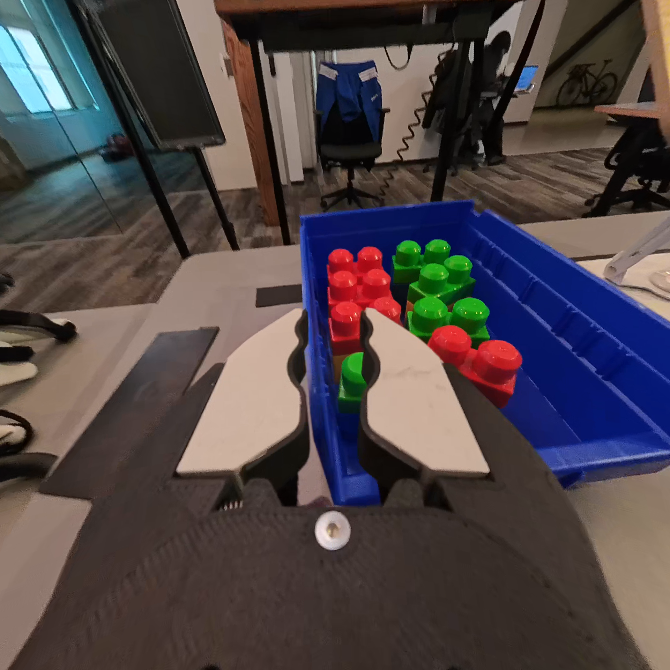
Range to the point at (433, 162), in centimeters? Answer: 402.2 cm.
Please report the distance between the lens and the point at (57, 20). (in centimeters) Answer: 374.5 cm.
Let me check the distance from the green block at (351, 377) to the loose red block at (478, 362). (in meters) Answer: 0.089 m.
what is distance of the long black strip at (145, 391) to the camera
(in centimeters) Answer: 27.8 cm.
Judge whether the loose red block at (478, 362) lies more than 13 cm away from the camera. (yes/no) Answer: Yes.
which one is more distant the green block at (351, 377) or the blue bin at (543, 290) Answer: The blue bin.
